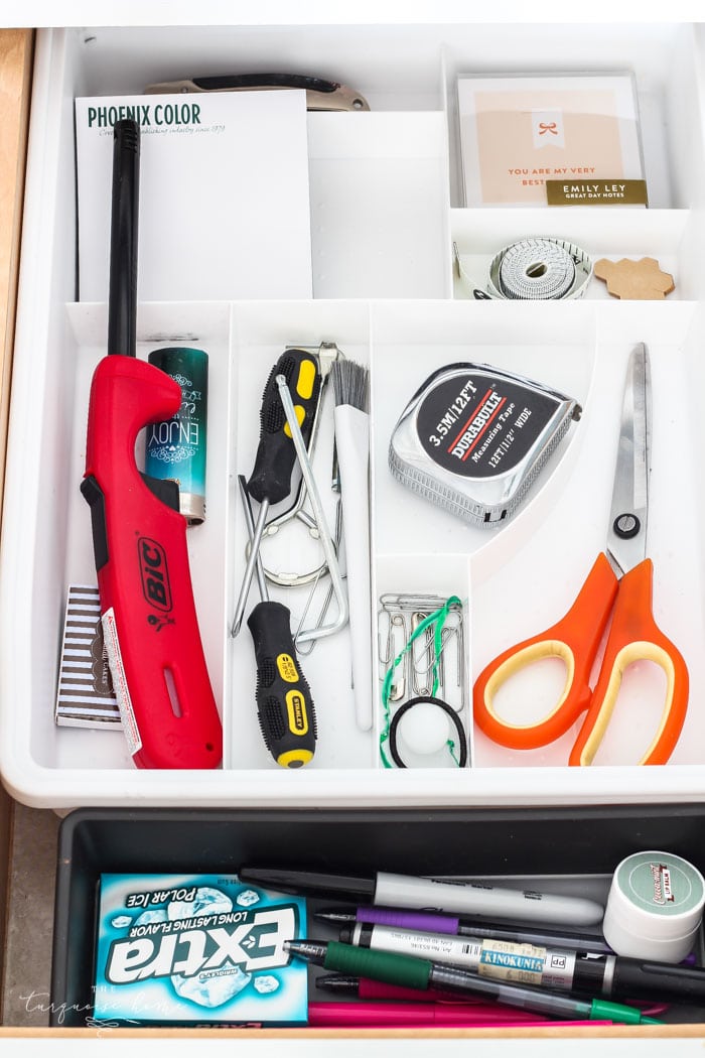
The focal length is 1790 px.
What's the real length of the red bic lighter at 144,528, longest dimension?
249 millimetres.
How long would the white marker at 434,895 be if I held it up to a ruler?
138 millimetres.
Determine the physical width of the red bic lighter at 144,528.
33 millimetres.
dist the red bic lighter at 144,528 to the pink pen at 423,1017?
212 millimetres.
How wide do my fingers need to spread to hold the white marker at 434,895?
11 millimetres.
Any idea how wide the pink pen at 423,1017 is?
8 millimetres.
